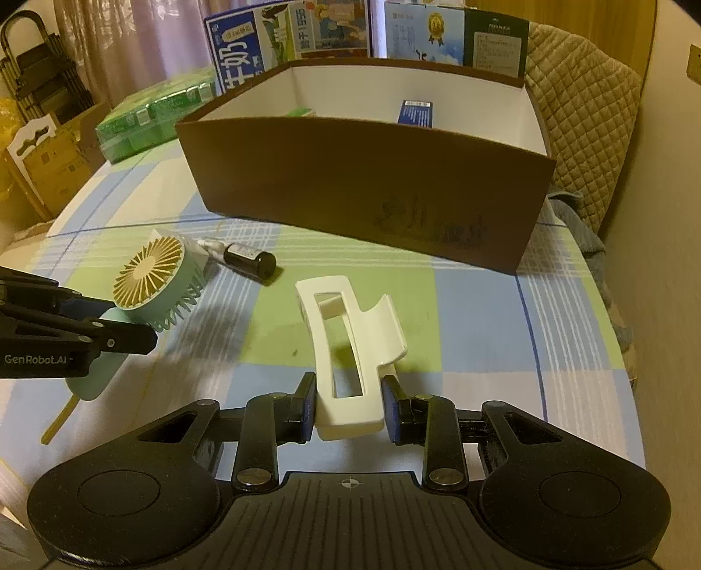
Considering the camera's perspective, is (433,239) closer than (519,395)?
No

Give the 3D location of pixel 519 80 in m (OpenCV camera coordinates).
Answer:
(0.214, -0.281, 0.301)

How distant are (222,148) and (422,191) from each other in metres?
0.188

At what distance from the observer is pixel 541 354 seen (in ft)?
0.710

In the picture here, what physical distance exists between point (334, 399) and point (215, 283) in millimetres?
206

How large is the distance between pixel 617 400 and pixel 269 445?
0.839 feet

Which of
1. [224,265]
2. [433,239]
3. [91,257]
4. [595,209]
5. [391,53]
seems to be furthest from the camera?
[595,209]

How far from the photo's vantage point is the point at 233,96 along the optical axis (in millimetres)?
322

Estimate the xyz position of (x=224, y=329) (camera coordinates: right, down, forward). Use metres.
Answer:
(-0.102, 0.021, 0.253)

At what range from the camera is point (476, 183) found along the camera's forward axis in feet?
0.691

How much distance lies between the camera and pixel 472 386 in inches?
8.21

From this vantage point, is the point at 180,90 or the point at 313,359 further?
the point at 180,90

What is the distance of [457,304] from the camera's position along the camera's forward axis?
0.252 metres

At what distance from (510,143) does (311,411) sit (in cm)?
44.1

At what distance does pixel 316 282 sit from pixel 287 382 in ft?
0.303

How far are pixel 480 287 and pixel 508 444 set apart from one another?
0.699ft

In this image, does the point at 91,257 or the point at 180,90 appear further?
the point at 180,90

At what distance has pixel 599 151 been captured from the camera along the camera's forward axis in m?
0.538

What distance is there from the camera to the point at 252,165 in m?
0.273

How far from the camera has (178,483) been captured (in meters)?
0.050

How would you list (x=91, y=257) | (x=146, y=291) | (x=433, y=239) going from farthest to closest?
(x=91, y=257) > (x=433, y=239) > (x=146, y=291)

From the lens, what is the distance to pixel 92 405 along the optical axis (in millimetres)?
211

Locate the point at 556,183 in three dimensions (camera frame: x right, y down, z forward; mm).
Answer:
(491, -286, 629)
